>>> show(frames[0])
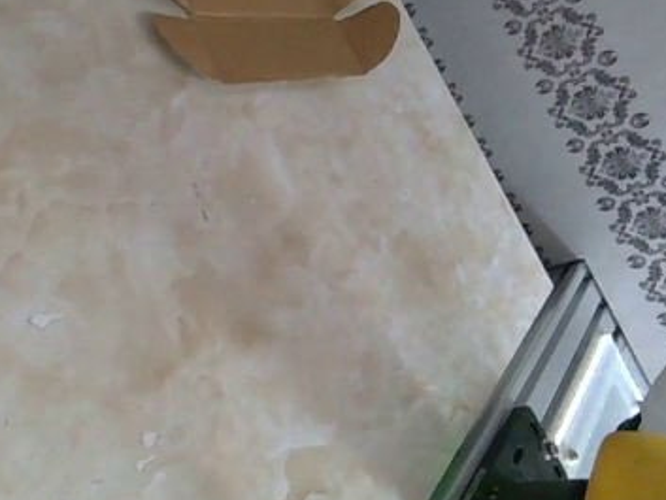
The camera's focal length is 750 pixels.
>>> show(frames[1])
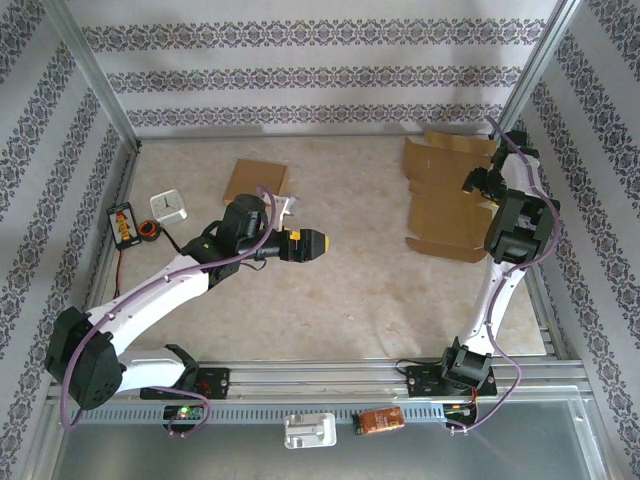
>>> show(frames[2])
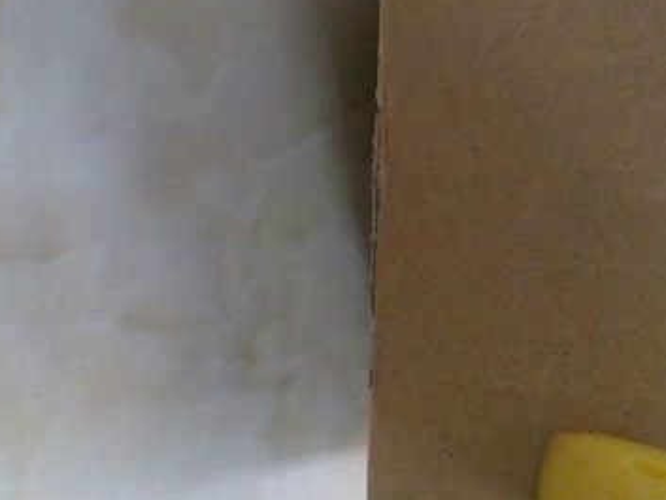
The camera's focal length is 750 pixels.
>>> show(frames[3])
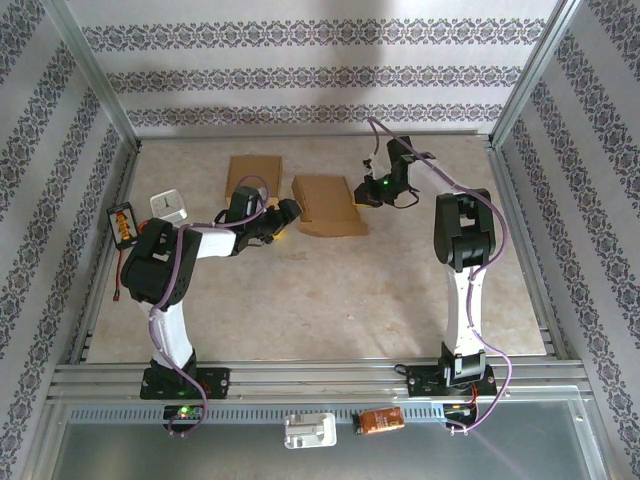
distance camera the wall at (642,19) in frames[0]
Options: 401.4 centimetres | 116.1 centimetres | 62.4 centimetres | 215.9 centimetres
62.4 centimetres
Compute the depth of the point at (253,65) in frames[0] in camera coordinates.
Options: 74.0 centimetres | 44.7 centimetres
44.7 centimetres
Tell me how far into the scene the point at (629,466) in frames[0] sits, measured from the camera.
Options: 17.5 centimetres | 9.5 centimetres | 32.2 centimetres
9.5 centimetres
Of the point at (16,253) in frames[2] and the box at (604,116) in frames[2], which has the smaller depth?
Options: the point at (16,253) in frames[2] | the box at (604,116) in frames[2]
the box at (604,116) in frames[2]
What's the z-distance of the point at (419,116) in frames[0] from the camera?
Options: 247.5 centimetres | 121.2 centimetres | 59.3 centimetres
59.3 centimetres
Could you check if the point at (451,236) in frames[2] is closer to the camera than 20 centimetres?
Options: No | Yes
Yes
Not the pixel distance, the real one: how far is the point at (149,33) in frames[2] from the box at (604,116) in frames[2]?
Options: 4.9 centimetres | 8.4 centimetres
8.4 centimetres
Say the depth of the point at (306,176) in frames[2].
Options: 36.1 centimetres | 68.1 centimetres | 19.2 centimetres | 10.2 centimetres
19.2 centimetres
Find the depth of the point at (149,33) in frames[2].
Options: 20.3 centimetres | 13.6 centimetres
13.6 centimetres
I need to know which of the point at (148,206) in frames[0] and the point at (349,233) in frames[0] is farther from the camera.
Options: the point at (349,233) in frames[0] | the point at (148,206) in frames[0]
the point at (349,233) in frames[0]
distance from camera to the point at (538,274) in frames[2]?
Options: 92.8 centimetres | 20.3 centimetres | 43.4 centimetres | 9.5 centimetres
9.5 centimetres
